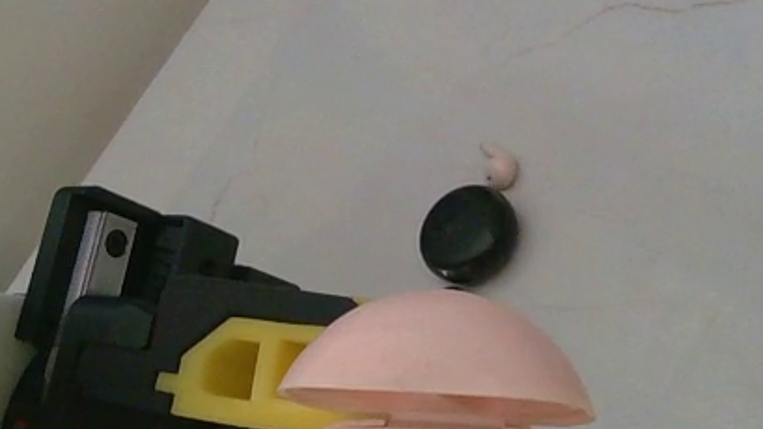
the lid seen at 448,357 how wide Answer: 0.019 m
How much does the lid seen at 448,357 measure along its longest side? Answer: 0.038 m
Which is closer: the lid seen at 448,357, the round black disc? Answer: the lid
